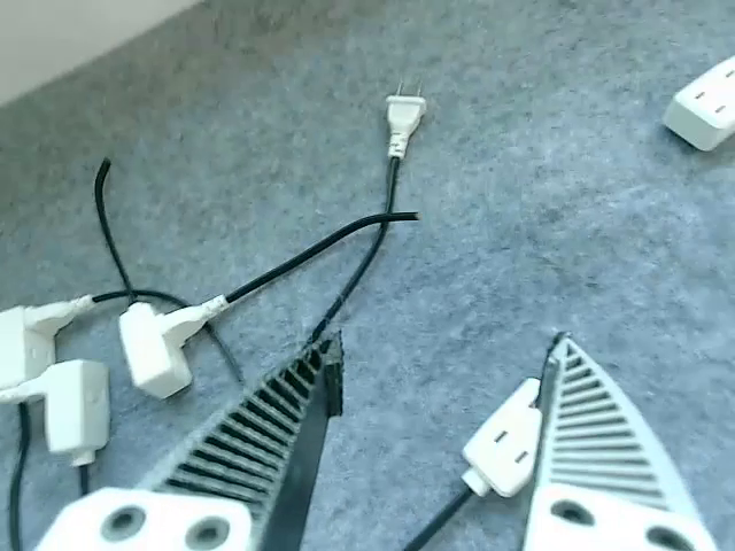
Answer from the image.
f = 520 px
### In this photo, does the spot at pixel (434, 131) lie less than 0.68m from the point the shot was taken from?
Yes

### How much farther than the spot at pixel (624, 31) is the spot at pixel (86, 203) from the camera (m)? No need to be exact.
0.06m

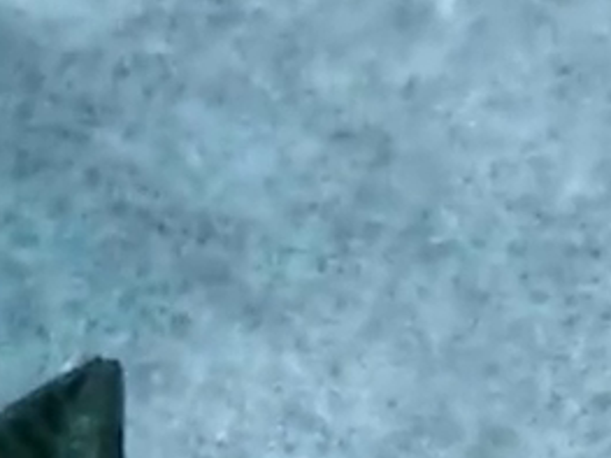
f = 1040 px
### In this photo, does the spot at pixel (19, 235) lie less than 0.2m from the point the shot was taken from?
Yes

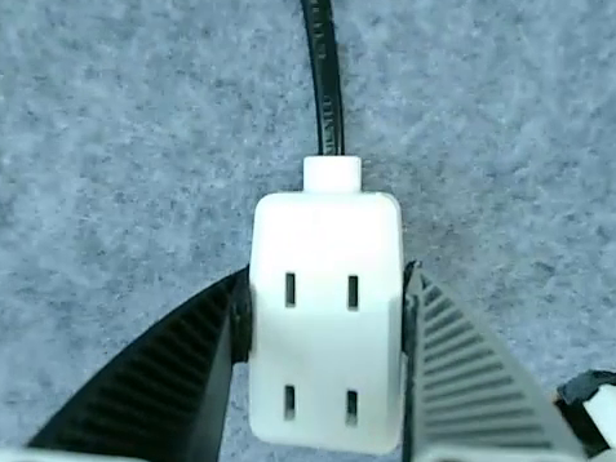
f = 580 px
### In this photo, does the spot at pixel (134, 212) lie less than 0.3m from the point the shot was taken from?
Yes

